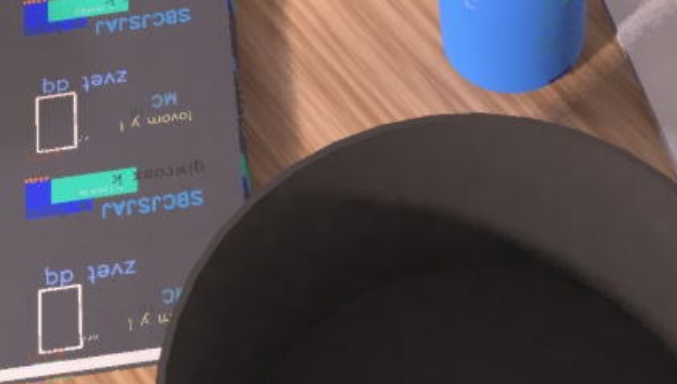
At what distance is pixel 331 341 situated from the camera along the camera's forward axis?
64.9 centimetres

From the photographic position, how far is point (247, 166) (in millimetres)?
695

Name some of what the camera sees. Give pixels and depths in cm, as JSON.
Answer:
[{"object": "book", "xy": [81, 164], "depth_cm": 68.6}]

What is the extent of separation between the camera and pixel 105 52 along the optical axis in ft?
2.337

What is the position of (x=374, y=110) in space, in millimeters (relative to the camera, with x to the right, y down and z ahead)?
(16, -35, 704)

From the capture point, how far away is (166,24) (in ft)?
2.349

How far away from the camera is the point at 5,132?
27.46 inches

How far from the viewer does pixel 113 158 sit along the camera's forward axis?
0.686 m

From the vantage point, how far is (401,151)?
577 millimetres

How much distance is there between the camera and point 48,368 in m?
0.654
